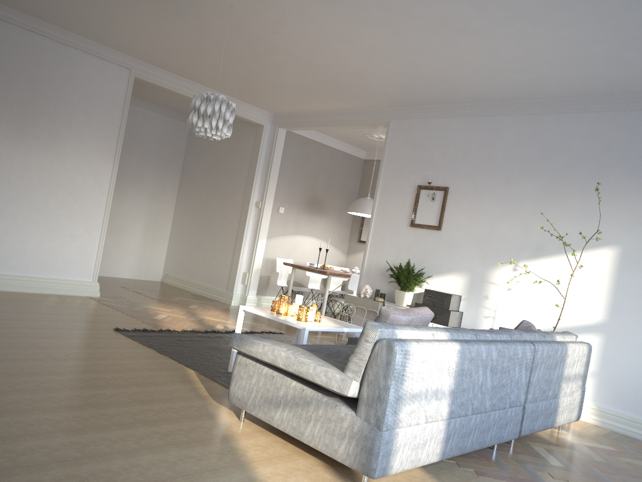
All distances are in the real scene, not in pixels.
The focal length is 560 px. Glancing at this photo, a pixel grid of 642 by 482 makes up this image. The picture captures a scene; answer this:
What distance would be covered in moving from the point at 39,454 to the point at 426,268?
4389mm

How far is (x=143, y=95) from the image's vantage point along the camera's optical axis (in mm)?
8282

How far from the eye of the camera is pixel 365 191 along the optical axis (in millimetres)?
9473

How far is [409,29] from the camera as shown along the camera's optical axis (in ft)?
13.9

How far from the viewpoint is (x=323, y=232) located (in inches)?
358

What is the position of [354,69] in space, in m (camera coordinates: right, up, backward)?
(0.32, 1.74, -5.36)

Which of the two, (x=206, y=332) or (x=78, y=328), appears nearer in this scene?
(x=78, y=328)

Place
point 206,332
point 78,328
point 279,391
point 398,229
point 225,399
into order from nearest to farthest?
point 279,391
point 225,399
point 78,328
point 206,332
point 398,229

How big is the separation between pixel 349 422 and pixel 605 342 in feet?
10.3

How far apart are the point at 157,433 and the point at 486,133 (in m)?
4.40

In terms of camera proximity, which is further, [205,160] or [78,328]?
[205,160]

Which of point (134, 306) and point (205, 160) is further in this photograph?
point (205, 160)

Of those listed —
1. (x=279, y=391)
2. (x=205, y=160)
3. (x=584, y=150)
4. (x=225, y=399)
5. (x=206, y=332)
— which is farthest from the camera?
(x=205, y=160)

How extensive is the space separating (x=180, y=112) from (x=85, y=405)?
6.88 meters

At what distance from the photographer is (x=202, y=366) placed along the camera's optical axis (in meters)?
4.16

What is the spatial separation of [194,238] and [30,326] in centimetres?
446

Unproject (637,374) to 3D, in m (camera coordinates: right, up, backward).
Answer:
(2.56, -1.00, -4.48)

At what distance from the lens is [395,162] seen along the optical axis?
6.42 metres

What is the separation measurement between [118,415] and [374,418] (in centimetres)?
135

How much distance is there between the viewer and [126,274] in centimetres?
886

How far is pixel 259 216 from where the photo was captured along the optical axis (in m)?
7.96

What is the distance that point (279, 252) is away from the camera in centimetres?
846

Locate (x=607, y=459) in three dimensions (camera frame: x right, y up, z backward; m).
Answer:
(1.89, -1.38, -3.67)
